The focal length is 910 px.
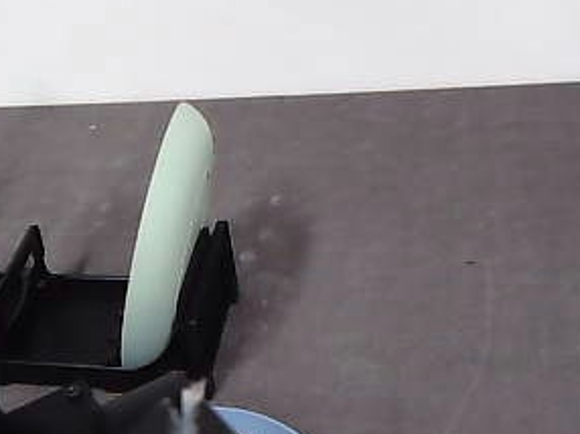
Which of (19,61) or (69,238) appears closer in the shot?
(69,238)

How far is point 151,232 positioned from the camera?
550 millimetres

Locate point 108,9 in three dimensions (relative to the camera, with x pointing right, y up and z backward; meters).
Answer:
(-0.188, 0.217, -0.944)

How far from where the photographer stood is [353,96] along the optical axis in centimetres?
97.6

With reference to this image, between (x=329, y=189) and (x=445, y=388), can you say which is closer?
(x=445, y=388)

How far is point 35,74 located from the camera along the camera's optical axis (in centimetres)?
99.6

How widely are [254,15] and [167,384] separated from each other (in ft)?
1.961

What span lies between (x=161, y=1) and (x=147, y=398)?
0.627 m

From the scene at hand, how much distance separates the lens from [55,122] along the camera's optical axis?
98.6cm

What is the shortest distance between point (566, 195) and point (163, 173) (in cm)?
39.8

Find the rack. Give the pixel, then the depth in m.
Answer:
[31,323], 0.720 m

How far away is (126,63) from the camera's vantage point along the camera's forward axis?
3.220 ft

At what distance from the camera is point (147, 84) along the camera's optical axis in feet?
3.267

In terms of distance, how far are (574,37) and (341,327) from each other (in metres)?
0.413

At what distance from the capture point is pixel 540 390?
646mm

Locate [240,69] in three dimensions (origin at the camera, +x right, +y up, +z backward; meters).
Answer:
(-0.053, 0.156, -0.977)

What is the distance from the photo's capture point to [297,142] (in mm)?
913

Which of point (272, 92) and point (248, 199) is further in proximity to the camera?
point (272, 92)
